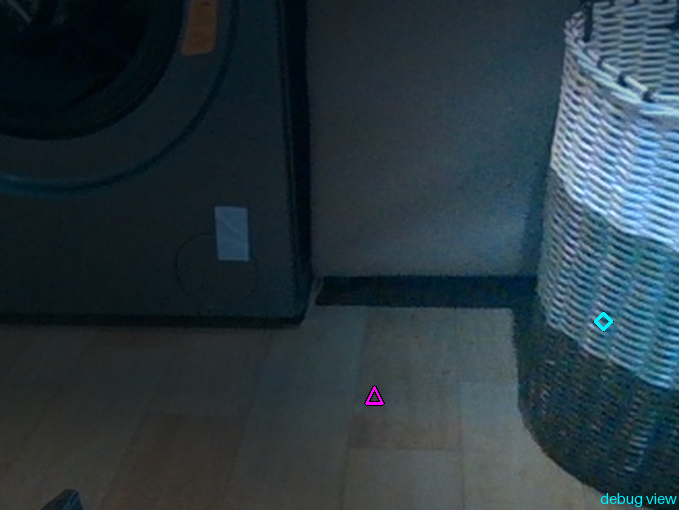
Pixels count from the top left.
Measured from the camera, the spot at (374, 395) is 40 inches away.
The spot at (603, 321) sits 31 inches from the camera.
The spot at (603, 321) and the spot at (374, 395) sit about 13 inches from each other.
